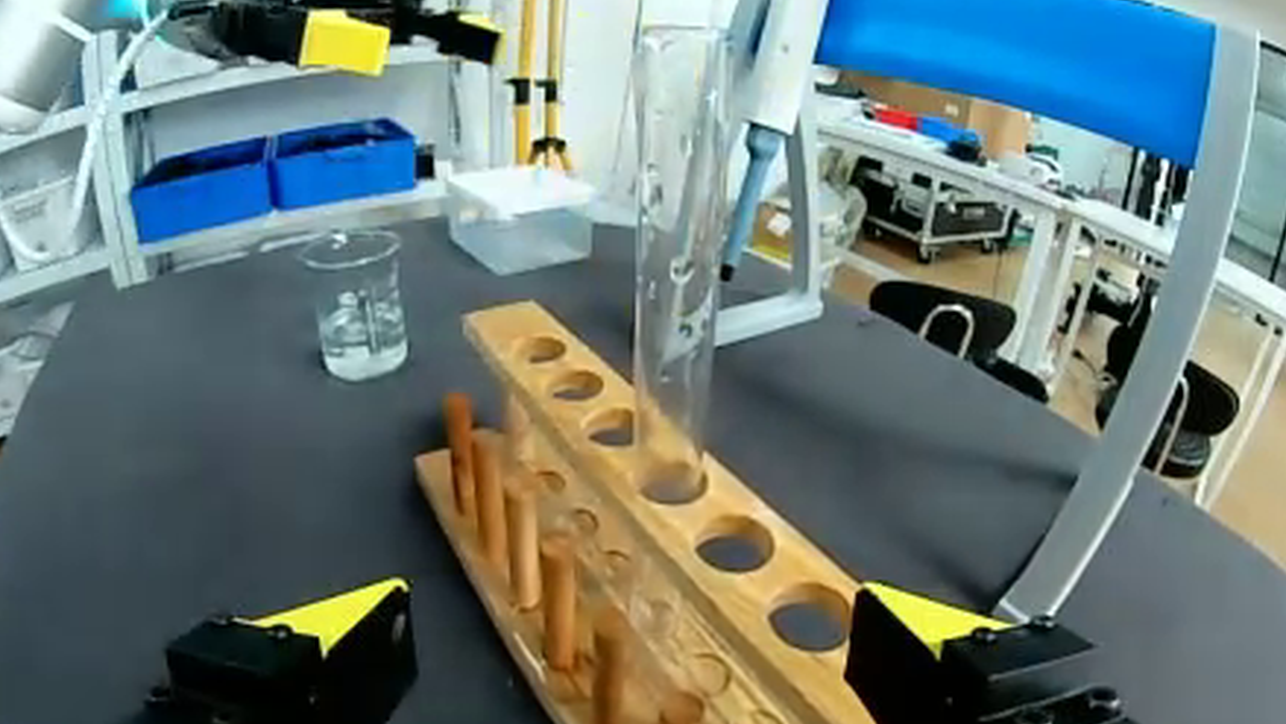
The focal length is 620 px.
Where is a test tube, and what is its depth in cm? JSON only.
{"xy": [678, 77], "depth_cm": 12.0}
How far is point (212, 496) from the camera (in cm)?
26.8
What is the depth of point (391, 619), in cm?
9.4
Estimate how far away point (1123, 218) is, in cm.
137.0
